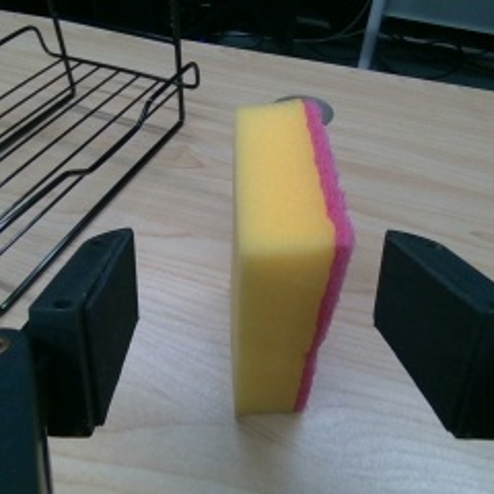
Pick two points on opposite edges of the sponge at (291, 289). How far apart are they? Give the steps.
True span ≈ 12.3 cm
Endpoints: (288, 409), (296, 101)
Span in the image = √((296 − 288)² + (409 − 101)²) = 308 px
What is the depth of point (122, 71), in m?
0.377
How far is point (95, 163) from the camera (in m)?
0.287
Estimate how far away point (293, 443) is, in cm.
18.6
